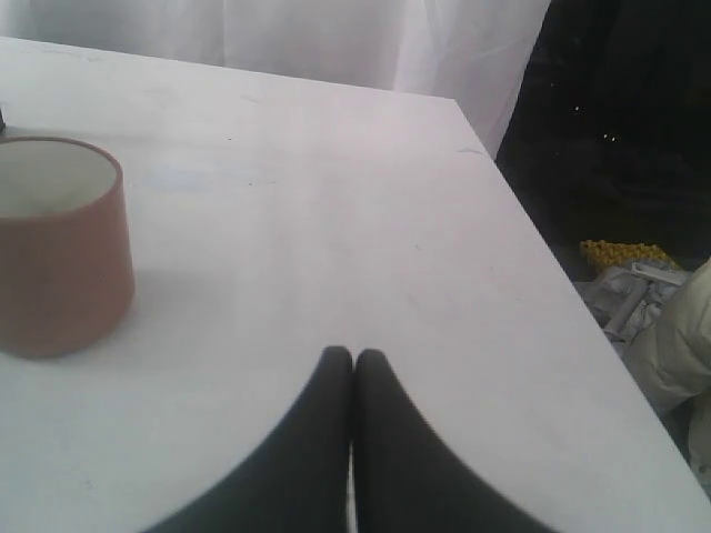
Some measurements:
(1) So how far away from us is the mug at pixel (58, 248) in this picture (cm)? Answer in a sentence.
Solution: That's 25.7 centimetres.
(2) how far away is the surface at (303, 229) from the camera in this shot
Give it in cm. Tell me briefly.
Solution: About 42.6 centimetres from the camera.
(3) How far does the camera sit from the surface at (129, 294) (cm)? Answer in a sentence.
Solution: That's 32.7 centimetres.
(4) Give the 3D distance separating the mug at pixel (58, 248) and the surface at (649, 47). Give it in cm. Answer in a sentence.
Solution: I'd say 197.1 centimetres.
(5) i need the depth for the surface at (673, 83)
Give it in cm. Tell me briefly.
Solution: Close to 184.4 centimetres.
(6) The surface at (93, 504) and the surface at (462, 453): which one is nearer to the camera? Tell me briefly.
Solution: The surface at (93, 504), by the look of it.
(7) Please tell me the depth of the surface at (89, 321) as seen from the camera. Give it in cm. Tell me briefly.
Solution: Maybe 29.5 centimetres.
